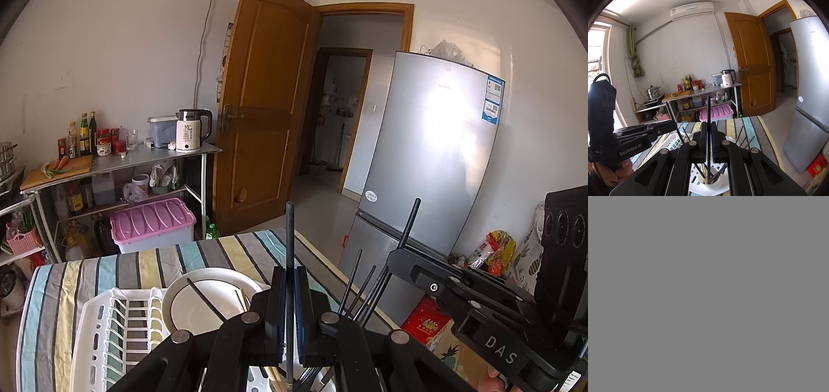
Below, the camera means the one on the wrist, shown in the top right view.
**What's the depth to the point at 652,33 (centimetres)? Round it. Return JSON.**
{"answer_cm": 126}

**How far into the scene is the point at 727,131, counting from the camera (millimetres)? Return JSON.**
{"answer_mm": 470}

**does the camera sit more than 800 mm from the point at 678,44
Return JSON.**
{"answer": true}

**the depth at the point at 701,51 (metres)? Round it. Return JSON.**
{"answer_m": 1.50}

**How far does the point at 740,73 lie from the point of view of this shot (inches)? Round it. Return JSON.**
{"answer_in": 52}

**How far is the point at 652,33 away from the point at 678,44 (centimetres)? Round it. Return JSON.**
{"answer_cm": 69}

